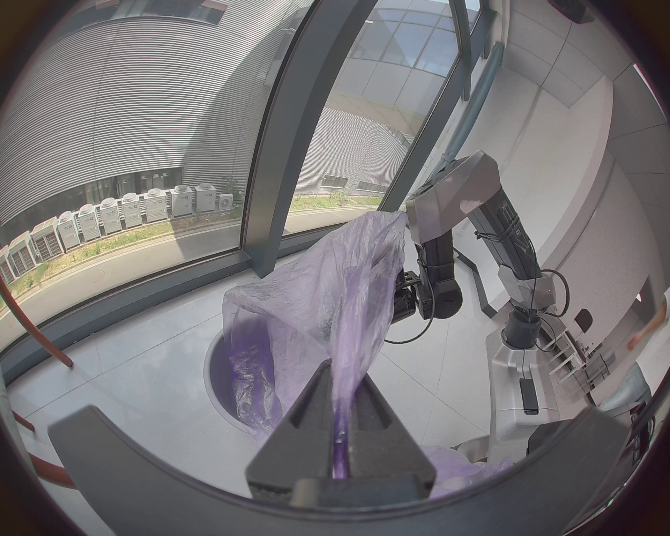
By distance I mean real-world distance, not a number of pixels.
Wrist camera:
- direct distance the point at (444, 140)–the point at (449, 147): 172 mm
- camera proximity the point at (451, 363) vs the point at (290, 107): The point at (290, 107)
- distance from camera to the point at (449, 147): 1731 mm
- the point at (444, 140) vs the point at (274, 205) closest: The point at (274, 205)
- est. distance the point at (220, 238) to the point at (451, 363): 1194 mm
- the point at (325, 213) z distance from camera: 1116 mm
